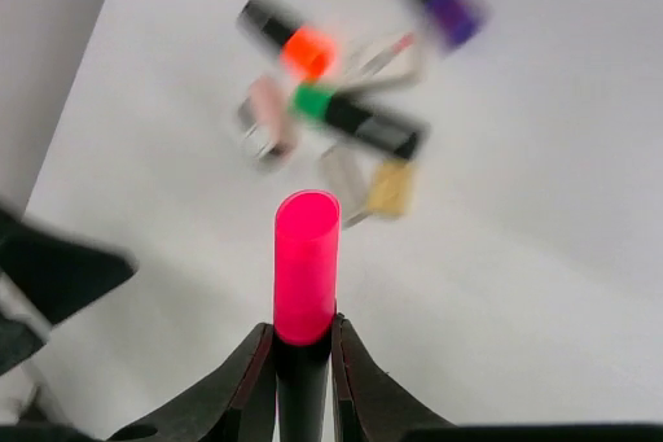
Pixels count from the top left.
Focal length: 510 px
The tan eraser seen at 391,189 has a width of 2.4cm.
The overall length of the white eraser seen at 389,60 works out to 5.3cm.
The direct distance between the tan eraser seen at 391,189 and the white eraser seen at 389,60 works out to 8.3cm.
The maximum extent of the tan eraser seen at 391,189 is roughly 3.4cm.
